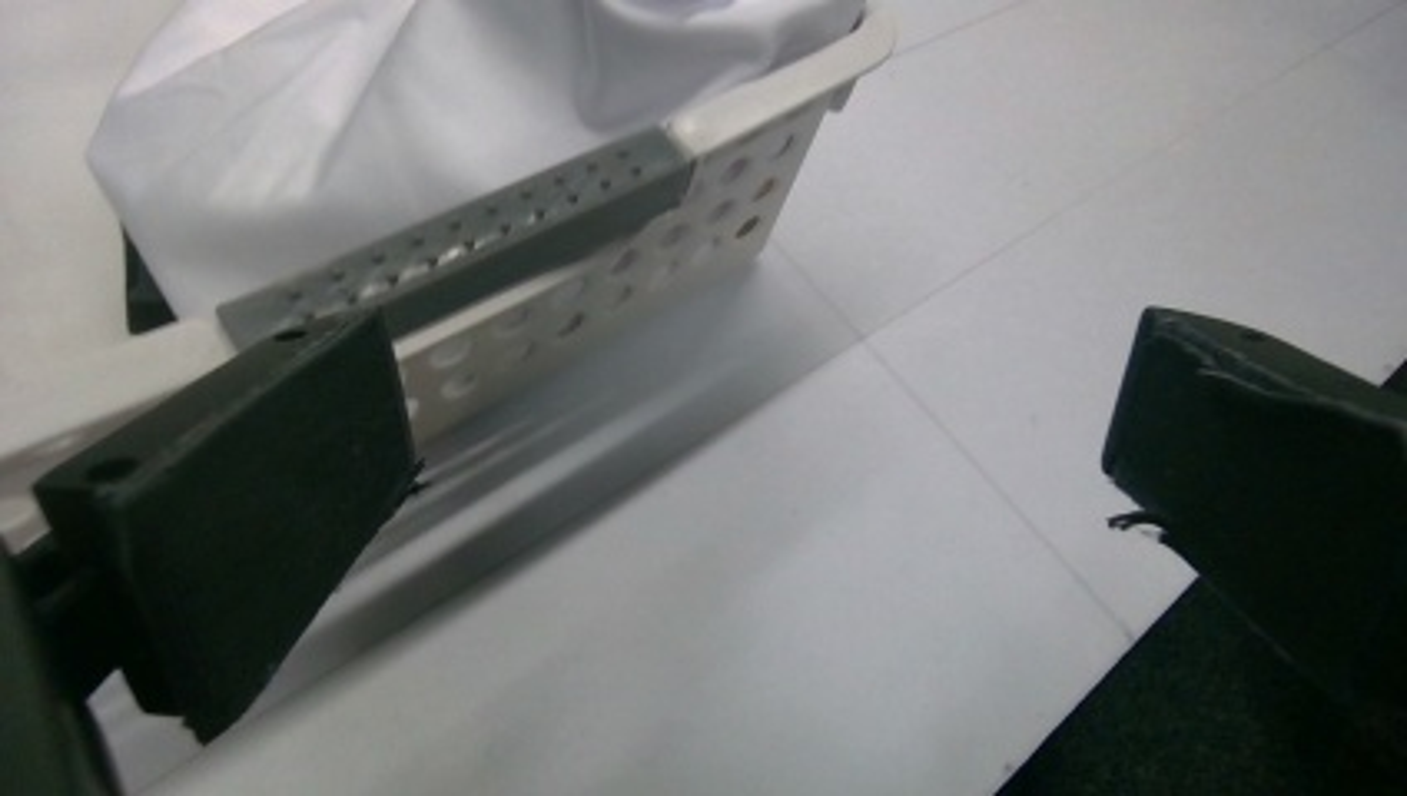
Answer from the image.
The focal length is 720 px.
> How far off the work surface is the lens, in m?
0.175 m
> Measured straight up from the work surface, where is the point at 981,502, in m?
0.000 m
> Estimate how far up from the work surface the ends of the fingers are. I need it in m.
0.084 m
